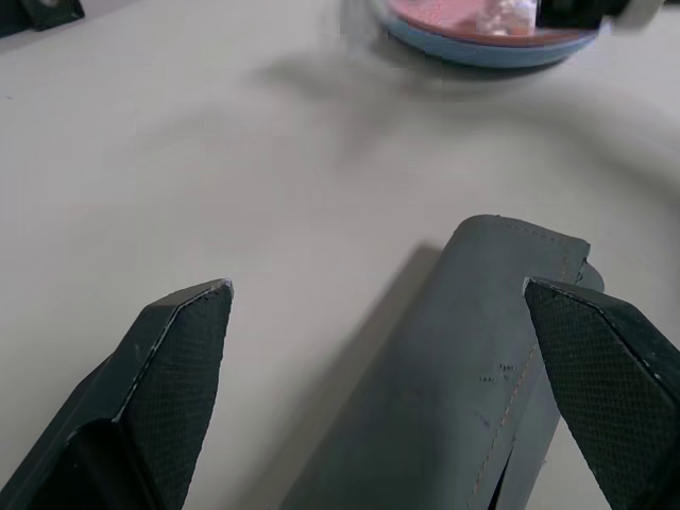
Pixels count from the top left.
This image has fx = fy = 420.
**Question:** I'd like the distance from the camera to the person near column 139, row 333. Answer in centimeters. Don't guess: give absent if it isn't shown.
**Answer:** absent

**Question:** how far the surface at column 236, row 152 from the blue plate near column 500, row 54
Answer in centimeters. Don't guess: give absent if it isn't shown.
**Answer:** 18.9 centimetres

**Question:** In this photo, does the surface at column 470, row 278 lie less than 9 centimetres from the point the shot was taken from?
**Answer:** no

